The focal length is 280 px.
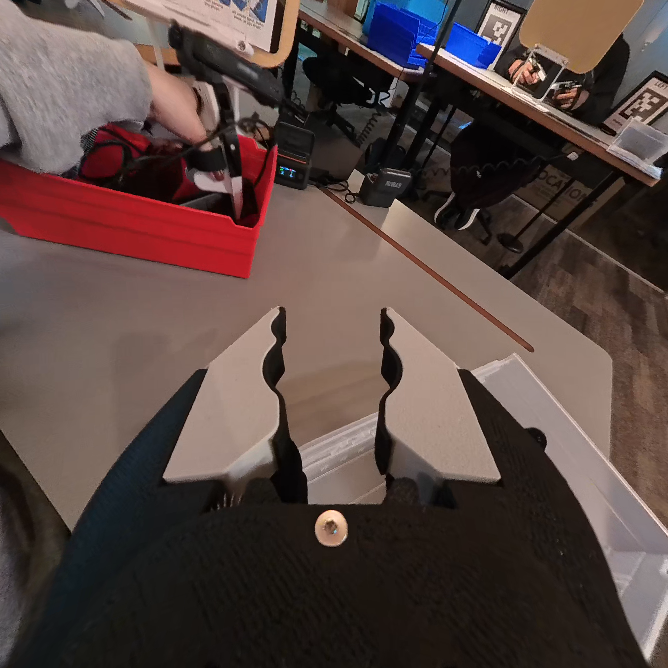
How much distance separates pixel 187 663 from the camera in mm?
37

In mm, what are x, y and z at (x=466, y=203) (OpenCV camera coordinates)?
(964, -949, 2036)

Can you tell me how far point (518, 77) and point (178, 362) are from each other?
6.792 ft

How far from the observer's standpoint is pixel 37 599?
0.26 meters

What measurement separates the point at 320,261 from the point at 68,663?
0.47 meters

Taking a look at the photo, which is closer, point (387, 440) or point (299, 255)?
point (387, 440)

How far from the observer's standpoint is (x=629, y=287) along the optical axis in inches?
106.56

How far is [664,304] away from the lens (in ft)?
8.94

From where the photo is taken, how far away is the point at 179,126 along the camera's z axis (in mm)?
307

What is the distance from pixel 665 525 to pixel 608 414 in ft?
4.81

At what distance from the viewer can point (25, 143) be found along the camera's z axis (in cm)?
23.0

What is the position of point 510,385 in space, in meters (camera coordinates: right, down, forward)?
(0.211, 0.061, 0.334)

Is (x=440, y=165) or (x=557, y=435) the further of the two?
(x=440, y=165)

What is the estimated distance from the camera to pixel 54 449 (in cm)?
23.6

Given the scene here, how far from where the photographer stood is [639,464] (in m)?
1.41

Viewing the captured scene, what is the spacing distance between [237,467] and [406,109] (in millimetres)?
2248

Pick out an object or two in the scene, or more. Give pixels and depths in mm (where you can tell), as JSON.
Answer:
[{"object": "grey table", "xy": [144, 325], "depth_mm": 321}, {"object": "clear plastic bin", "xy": [542, 415]}, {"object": "red pouch", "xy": [115, 151]}, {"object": "red bin", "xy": [144, 231], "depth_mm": 328}]

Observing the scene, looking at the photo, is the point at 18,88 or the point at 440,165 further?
the point at 440,165
